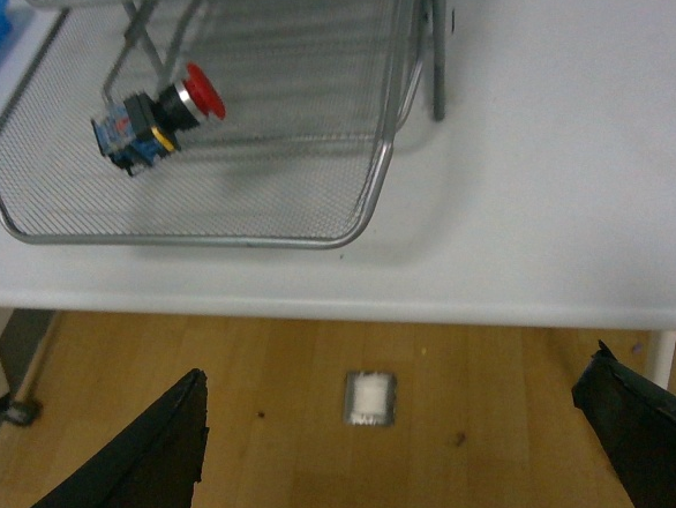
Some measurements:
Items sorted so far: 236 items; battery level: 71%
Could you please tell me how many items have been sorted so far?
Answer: So far, 236 items have been sorted.
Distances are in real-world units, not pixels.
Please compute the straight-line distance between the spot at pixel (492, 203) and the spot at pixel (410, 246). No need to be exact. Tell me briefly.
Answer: Close to 3 inches.
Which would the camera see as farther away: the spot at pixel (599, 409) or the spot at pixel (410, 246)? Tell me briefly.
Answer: The spot at pixel (410, 246), it's more distant.
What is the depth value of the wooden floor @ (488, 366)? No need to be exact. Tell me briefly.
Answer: About 39 inches from the camera.
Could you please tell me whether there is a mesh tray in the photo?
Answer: Yes, there is.
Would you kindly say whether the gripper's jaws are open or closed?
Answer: The gripper's jaws are open.
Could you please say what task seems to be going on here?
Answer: Possibly picking up or sorting small items
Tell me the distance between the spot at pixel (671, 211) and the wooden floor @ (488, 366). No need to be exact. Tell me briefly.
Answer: That's roughly 29 inches.
